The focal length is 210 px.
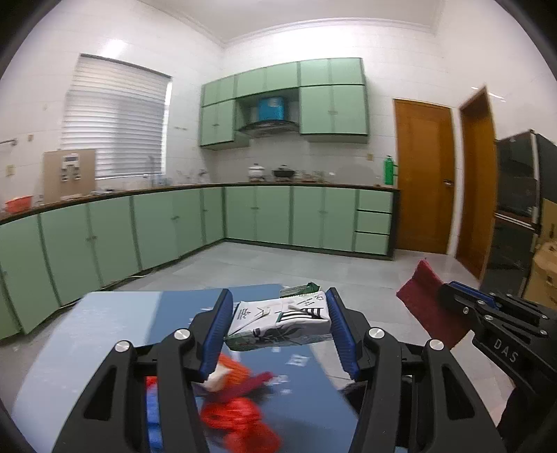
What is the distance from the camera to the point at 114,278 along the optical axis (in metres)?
1.36

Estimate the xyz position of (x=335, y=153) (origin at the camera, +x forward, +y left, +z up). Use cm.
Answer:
(252.3, -72.0, 106.9)

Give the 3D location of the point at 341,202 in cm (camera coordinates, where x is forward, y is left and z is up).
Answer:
(214.6, -64.4, 35.5)

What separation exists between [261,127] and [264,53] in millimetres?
1587

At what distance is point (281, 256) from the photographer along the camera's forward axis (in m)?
2.26

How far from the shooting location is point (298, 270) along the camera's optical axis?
1.90 meters

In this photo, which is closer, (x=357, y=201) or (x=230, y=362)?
(x=230, y=362)

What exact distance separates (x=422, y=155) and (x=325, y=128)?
129.5 cm

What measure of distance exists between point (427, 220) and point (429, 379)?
289.2 centimetres

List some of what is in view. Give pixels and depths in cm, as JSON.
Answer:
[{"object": "blue table", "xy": [114, 313], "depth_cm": 36.5}, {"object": "white-and-green paper carton", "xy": [278, 319], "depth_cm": 10.1}]

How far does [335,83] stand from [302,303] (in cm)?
261.6

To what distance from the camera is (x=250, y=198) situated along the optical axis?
254.8cm

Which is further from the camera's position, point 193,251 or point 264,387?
point 193,251

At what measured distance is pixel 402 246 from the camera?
96.30 inches

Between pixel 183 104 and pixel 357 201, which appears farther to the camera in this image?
pixel 183 104

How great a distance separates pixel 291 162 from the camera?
276.4cm

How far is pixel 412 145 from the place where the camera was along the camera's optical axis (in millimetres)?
2123

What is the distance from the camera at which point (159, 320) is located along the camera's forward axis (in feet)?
1.24
